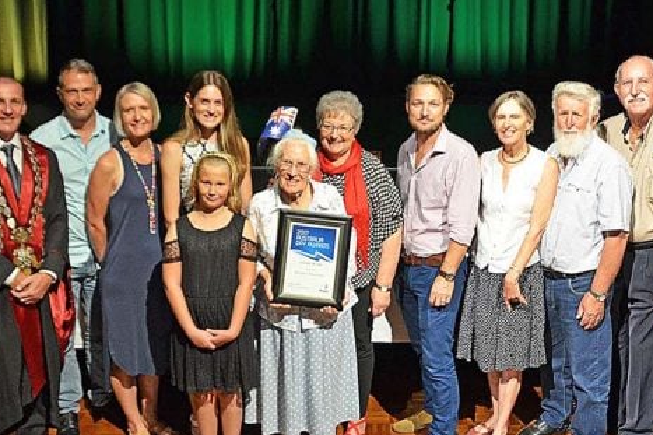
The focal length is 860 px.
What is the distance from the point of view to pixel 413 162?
3289 millimetres

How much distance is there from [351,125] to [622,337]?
144 cm

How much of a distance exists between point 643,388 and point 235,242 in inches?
67.2

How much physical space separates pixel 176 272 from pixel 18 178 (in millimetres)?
704

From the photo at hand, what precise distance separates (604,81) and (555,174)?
21.0 feet

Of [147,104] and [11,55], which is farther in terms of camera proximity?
[11,55]

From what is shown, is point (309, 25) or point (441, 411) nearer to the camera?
point (441, 411)

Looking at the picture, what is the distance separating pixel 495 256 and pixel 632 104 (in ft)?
2.53

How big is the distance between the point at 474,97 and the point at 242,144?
20.4 ft

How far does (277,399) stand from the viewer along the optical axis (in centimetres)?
316

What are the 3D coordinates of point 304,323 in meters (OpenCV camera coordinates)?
(-0.08, 0.38, 3.06)

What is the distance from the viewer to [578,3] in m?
9.11

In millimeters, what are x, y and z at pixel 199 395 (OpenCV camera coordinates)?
(-461, 644, 3131)

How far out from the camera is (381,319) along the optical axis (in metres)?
3.72

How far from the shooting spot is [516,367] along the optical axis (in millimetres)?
3274

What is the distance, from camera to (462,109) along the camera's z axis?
849cm

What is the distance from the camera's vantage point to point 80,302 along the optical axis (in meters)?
3.56

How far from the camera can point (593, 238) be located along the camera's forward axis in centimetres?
315

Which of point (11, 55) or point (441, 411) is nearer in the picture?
point (441, 411)

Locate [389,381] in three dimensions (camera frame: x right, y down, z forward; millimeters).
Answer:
(310, 806, 4247)

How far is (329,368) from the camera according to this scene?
310 cm
